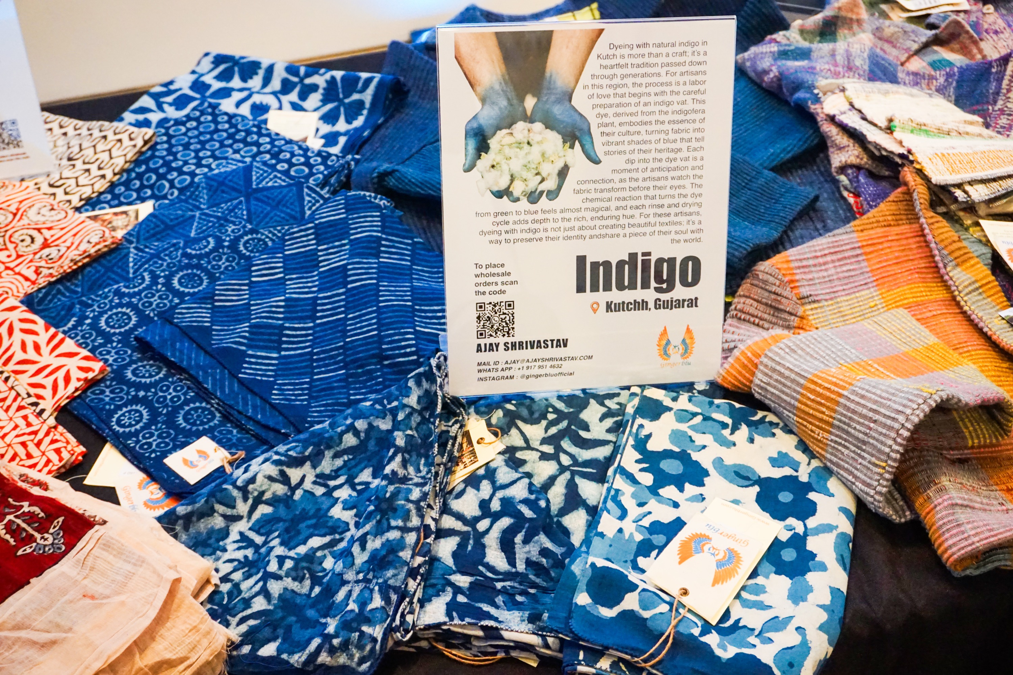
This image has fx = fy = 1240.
1. Find the real distance, not the image one, between the informational sign seen at (586, 199) and the ajrakh print textile seen at (156, 290). Give it in centimetres.
40.1
2. Please tell me the depth of the ajrakh print textile seen at (156, 290) as seen from the camera. Give it in centimetres.
108.3
3. So how much further back is the striped wave print fabric seen at (312, 317) than the paper tag with logo seen at (713, 557), then in centimetres?
16.8
